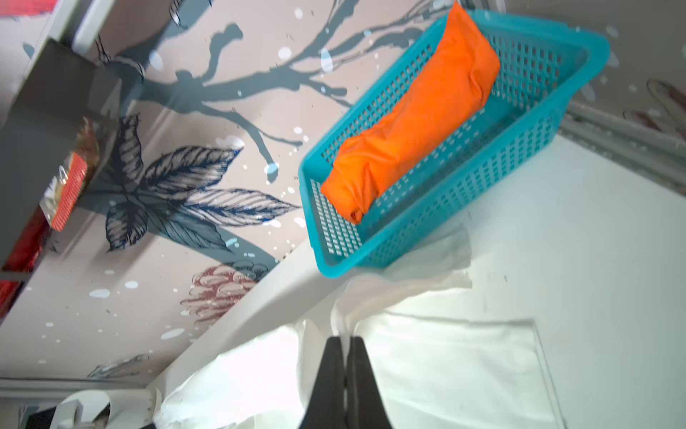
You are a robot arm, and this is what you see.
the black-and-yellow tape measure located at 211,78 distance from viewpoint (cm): No black-and-yellow tape measure visible
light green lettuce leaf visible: No
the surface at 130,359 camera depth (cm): 65
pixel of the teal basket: 538,122
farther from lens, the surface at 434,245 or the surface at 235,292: surface at 235,292
